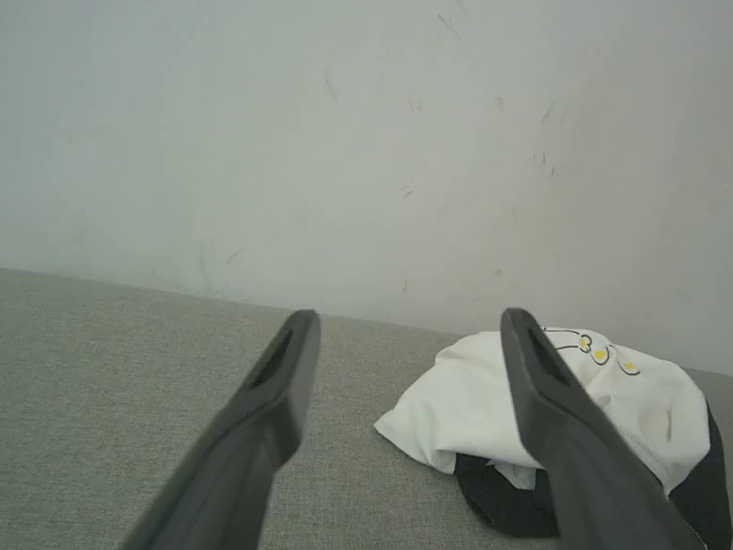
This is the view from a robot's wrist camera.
> Please report the distance between the lens and point x=724, y=160. (Unit: meters) Tell me briefly.
The camera is 0.584 metres from point x=724, y=160.
> Find the distance between point x=690, y=360 and the camera. (Unit: meters) Tell me briefly.
Estimated at 0.728 metres.
> So how far away from us is point x=260, y=243 in this picture (meters)? Tell me briefly.
It's roughly 0.615 metres from the lens.
> How far away from the viewer does point x=217, y=34 sit (meters)? Tell me briefly.
Its depth is about 0.511 metres.
